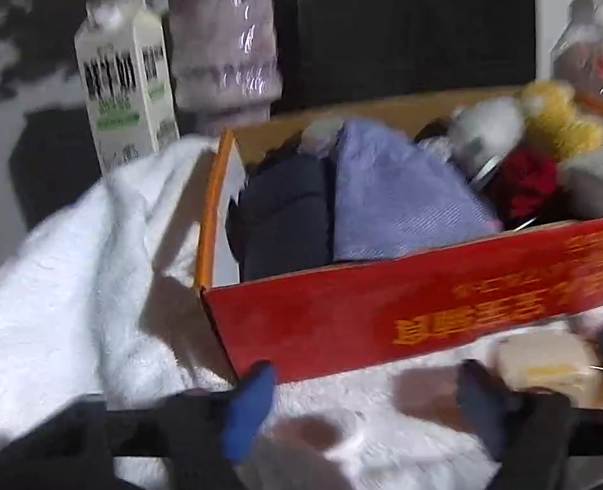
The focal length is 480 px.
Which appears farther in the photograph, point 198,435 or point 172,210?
point 172,210

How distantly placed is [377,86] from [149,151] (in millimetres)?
236

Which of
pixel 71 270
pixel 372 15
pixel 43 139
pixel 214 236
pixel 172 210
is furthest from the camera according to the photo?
pixel 43 139

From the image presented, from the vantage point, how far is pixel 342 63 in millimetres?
456

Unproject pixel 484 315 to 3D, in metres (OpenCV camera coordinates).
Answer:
(0.091, 0.035, 0.227)

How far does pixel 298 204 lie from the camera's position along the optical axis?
300 millimetres

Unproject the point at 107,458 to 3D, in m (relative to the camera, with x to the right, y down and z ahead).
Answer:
(-0.033, 0.035, 0.070)

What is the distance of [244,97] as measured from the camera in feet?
1.547

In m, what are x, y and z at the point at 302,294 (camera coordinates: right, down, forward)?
(0.000, 0.021, 0.206)

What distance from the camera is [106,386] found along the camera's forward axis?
23.9 cm

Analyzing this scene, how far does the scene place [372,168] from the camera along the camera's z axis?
0.309 meters

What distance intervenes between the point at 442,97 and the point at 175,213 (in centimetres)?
24.3

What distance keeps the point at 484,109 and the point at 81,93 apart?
528 millimetres

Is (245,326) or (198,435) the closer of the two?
(198,435)

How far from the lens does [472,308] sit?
0.731ft

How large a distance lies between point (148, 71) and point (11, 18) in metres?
0.344

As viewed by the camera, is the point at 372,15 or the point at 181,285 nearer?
the point at 181,285

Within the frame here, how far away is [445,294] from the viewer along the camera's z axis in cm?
21.5

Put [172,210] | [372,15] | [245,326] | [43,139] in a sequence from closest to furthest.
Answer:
[245,326], [172,210], [372,15], [43,139]

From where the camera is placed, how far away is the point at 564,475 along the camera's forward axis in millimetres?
62

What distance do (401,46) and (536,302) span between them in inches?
12.49

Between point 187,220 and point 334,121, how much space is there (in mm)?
134

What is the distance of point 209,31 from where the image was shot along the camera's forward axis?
1.438 feet
